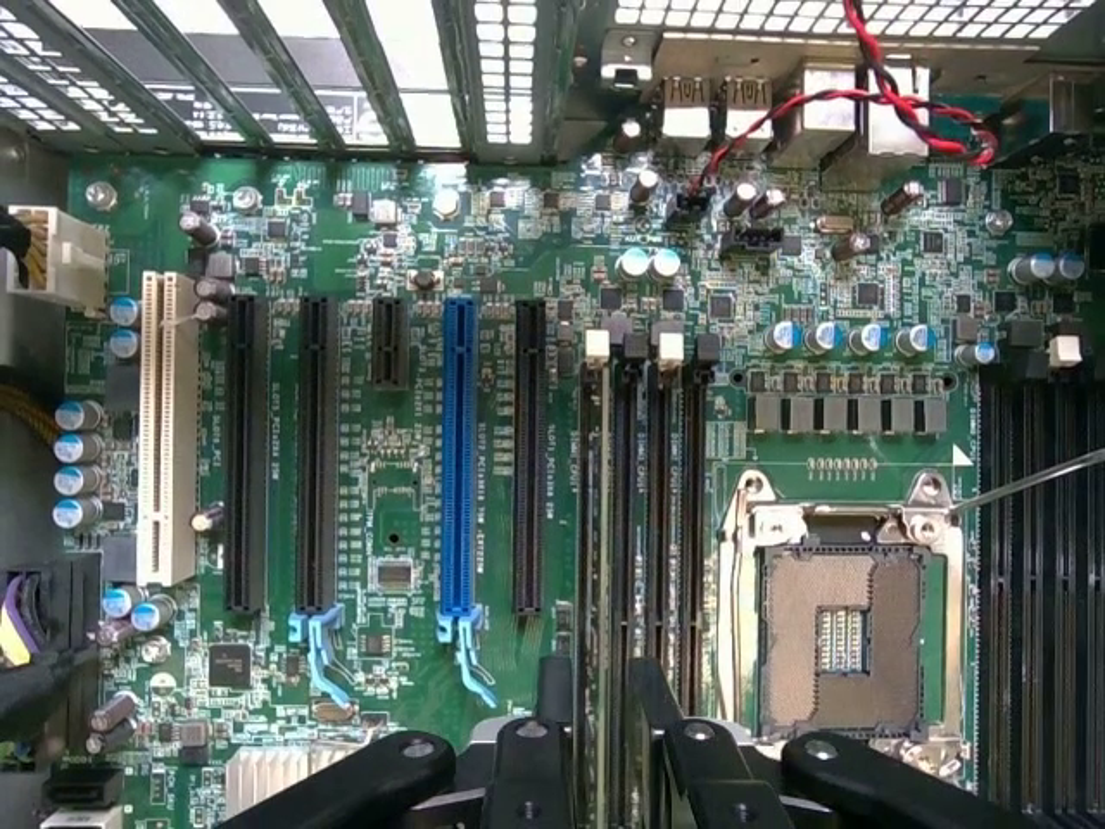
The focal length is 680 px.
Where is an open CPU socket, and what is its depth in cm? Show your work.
Pixel: (841, 622)
Endpoints: (717, 622), (962, 624)
Size in pixels = √((962 − 717)² + (624 − 622)²) = 245 px
Actual size ≈ 7.8 cm
Depth = focal length × actual size / size in pixels = 680 × 7.8 / 245 = 21.6 cm
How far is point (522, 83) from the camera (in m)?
0.158
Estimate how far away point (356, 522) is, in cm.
20.2
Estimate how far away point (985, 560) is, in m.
0.210
